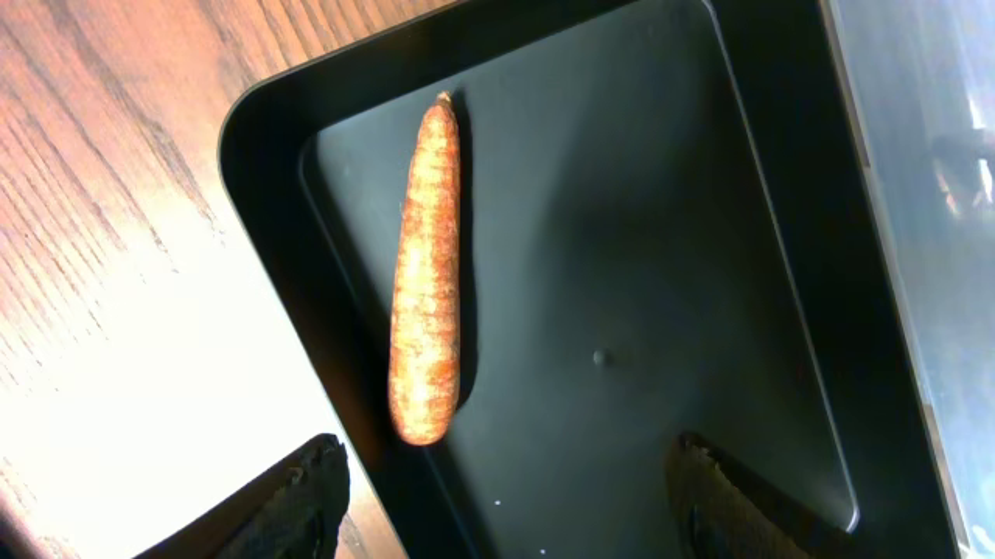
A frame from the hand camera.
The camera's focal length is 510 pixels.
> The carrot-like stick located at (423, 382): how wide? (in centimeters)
2.2 centimeters
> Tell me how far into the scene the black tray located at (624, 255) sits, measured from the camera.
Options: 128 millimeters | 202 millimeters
202 millimeters
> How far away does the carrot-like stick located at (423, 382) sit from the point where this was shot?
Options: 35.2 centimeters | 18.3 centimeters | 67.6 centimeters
18.3 centimeters
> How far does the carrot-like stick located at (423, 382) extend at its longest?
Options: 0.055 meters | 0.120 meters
0.120 meters
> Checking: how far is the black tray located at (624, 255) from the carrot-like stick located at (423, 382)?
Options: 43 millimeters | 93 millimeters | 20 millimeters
93 millimeters
